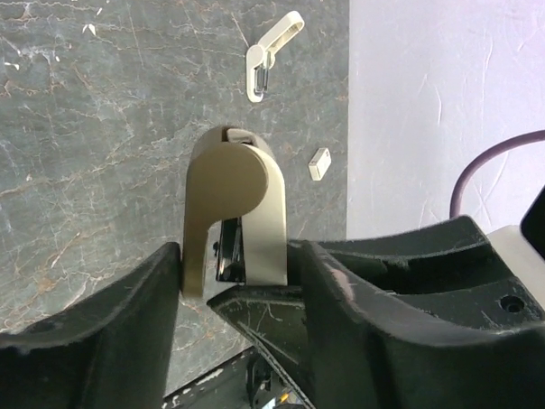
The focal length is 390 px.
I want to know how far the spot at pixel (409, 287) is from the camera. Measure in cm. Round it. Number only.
18
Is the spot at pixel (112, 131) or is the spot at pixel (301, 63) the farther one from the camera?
spot at pixel (301, 63)
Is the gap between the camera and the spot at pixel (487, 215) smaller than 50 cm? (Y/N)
N
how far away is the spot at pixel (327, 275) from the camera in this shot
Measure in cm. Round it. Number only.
11
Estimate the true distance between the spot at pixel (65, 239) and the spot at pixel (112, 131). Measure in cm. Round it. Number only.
10
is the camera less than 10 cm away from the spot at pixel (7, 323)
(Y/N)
N
